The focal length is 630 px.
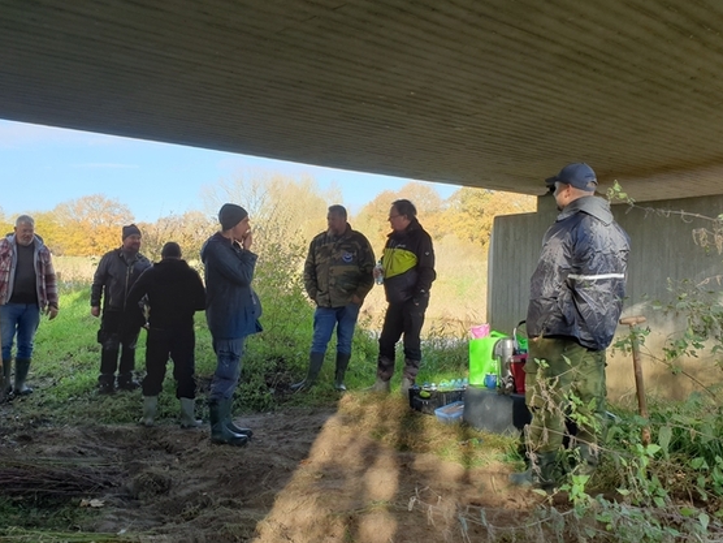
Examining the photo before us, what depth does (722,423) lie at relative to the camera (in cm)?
369

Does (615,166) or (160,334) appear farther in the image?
(615,166)

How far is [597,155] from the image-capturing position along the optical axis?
945 cm

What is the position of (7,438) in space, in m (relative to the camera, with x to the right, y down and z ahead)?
(-3.19, 1.50, 5.47)

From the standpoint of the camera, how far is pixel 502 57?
5.21 metres

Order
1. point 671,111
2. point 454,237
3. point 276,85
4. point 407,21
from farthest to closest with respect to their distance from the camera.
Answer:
point 454,237
point 671,111
point 276,85
point 407,21

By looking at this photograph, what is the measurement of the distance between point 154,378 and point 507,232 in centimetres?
687

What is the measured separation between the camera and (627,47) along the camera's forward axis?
16.4 feet

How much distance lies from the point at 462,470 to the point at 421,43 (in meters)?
3.16

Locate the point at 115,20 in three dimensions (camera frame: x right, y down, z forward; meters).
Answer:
(-1.64, -1.67, 4.13)

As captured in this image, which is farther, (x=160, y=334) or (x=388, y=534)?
(x=160, y=334)

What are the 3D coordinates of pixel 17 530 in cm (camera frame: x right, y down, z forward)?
(-180, 136, 318)

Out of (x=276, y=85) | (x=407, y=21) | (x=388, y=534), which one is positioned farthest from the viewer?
(x=276, y=85)

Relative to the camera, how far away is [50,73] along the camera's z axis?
513cm

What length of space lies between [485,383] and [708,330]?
6.92 ft

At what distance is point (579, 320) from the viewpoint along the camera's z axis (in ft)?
13.2

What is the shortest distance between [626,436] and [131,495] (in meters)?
3.24

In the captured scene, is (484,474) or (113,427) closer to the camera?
(484,474)

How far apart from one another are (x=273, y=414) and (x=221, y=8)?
4.20 metres

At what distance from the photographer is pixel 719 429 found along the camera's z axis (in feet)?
12.1

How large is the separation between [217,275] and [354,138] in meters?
3.56

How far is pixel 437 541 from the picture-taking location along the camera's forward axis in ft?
10.8

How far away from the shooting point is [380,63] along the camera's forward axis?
5204mm
